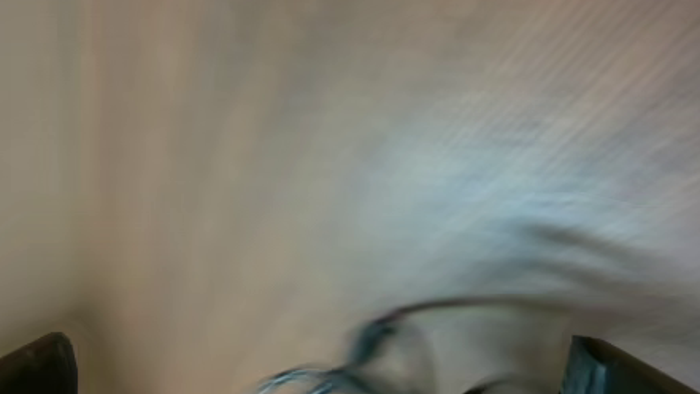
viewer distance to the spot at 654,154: 0.14 meters
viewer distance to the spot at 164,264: 0.49 meters
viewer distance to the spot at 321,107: 0.24 meters
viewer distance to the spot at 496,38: 0.17 meters
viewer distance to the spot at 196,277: 0.43 meters
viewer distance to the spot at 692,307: 0.15 meters
